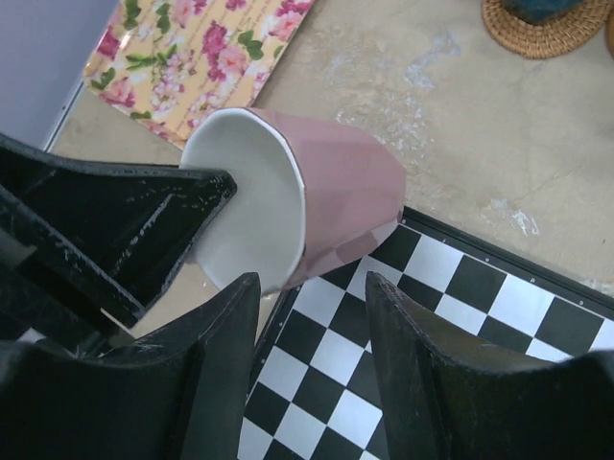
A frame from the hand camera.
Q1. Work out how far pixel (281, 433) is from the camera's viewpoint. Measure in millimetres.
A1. 327 millimetres

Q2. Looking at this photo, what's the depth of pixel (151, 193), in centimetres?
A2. 16.0 centimetres

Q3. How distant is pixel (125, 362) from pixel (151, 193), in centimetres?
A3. 11.3 centimetres

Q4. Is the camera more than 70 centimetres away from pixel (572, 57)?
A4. no

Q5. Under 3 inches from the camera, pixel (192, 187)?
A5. no

